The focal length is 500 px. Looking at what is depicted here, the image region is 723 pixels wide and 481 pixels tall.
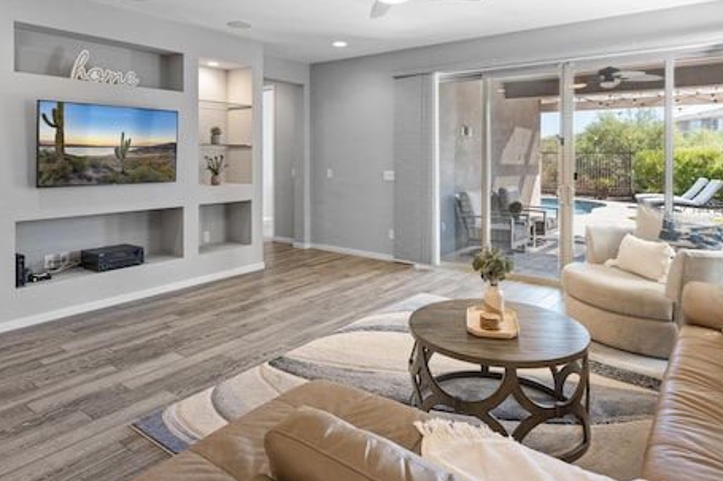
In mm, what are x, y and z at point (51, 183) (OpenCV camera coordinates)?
(-2507, -467, 3967)

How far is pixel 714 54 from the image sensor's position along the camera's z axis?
14.3 feet

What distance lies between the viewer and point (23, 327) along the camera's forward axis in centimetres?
391

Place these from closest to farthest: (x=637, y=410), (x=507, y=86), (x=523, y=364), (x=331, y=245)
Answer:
(x=523, y=364) → (x=637, y=410) → (x=507, y=86) → (x=331, y=245)

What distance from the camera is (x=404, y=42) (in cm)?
569

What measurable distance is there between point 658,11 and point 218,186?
4646 millimetres

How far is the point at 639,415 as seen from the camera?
2667mm

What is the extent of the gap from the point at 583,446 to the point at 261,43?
510 cm

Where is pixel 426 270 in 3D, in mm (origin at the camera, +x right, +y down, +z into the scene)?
(770, 346, 5978)

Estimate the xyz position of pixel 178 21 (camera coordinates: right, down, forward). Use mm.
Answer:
(-1805, -2167, 4748)

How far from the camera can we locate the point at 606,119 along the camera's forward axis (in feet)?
16.2

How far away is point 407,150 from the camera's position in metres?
6.14

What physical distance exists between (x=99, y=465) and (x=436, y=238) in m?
4.52

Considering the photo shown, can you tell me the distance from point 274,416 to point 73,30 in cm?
396

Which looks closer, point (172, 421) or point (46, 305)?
point (172, 421)

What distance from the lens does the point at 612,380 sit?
3085 millimetres

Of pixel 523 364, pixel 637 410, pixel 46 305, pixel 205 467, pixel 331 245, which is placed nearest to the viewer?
pixel 205 467

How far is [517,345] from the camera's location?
2369 mm

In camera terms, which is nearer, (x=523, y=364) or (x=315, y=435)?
(x=315, y=435)

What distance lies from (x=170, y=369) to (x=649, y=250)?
349cm

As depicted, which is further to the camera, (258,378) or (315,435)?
(258,378)

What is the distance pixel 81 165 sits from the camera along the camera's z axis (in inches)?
164

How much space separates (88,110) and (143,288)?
5.57 ft
